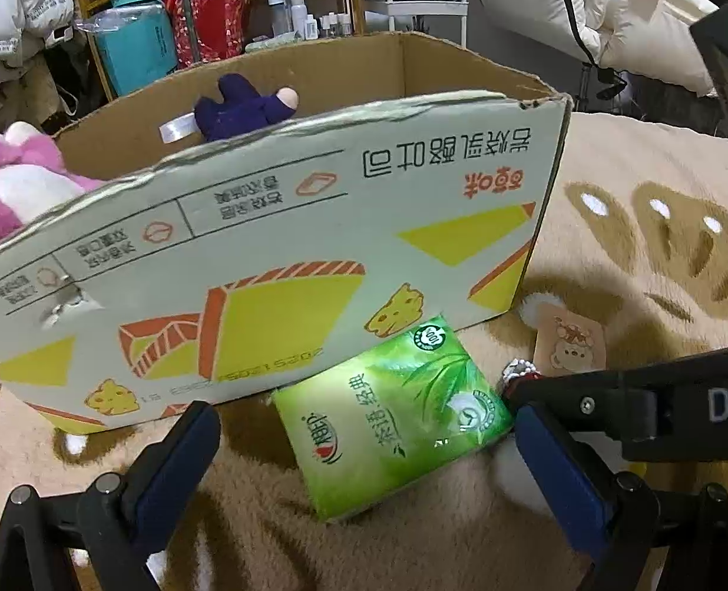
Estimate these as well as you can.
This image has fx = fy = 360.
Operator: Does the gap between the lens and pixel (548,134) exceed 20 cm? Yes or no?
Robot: No
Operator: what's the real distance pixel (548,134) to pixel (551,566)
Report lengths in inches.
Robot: 6.2 in
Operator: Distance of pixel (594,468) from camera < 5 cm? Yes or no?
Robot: No
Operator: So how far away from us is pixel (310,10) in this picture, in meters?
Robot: 0.834 m
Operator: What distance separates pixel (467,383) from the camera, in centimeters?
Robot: 11.9 cm
